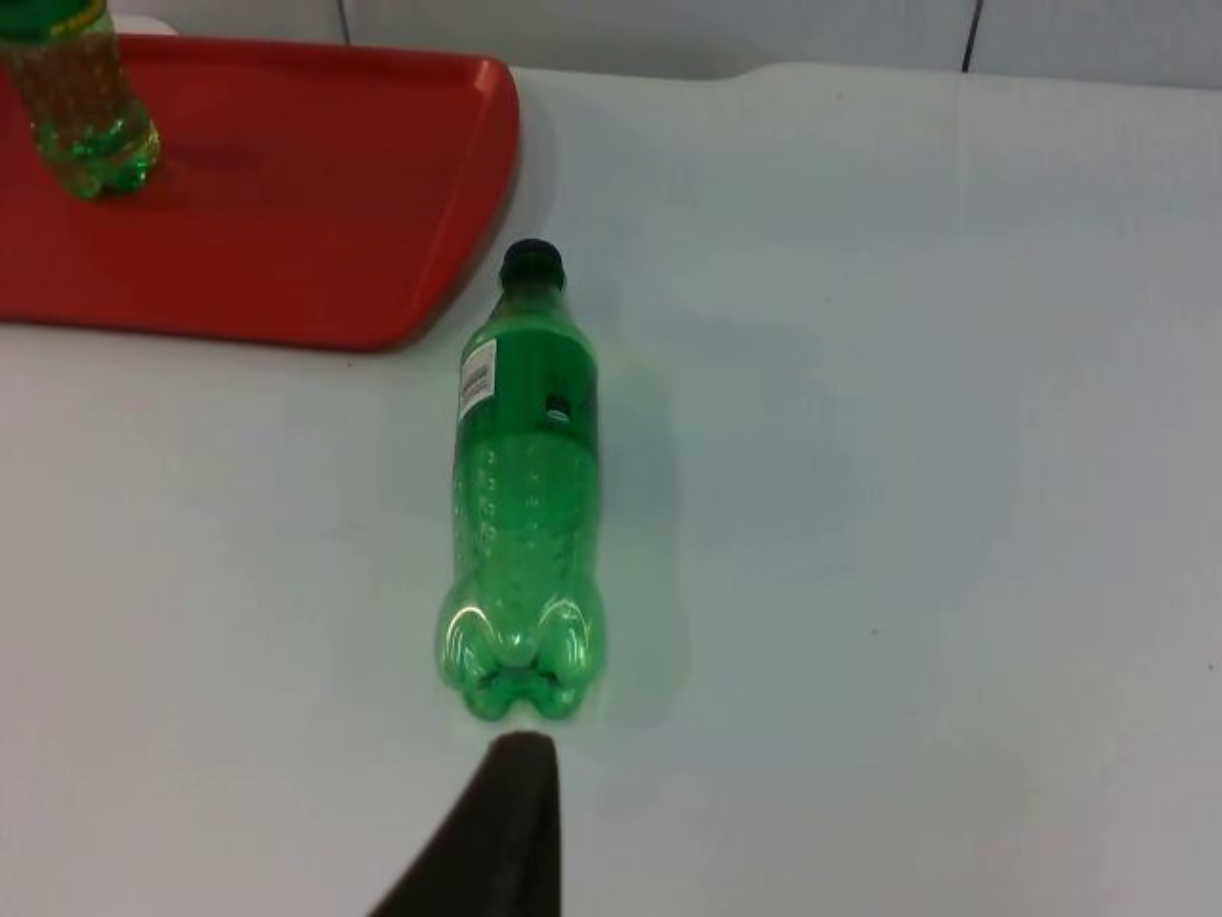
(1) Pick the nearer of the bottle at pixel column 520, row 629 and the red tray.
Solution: bottle
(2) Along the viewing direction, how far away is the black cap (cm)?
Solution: 54.7
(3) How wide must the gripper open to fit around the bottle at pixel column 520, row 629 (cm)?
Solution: 5.7
